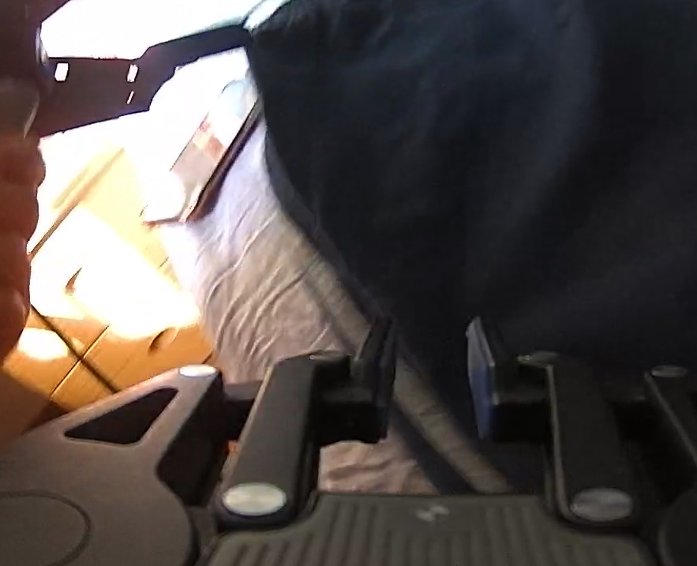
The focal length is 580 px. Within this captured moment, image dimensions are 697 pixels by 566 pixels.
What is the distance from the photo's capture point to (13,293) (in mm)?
189

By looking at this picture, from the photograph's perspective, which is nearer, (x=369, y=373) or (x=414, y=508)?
(x=414, y=508)

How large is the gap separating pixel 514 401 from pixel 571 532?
1.48 inches

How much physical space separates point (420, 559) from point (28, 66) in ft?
0.71

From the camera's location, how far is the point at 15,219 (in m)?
0.19

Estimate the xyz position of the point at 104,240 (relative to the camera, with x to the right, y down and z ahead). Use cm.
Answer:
(-38.3, -5.7, 86.7)

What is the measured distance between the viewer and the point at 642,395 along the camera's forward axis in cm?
8.3

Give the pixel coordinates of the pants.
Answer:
(638, 175)

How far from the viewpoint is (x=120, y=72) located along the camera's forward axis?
24.6 centimetres

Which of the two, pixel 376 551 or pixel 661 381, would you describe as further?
pixel 661 381

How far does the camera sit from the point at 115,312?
94.6 cm

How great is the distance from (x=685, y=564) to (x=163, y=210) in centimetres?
42.0

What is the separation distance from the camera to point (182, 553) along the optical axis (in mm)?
53

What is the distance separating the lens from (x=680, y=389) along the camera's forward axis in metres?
0.08

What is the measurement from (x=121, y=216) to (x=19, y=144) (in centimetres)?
70.3

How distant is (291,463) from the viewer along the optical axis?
0.225 feet

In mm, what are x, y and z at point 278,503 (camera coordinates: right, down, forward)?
(-8, 24, 62)
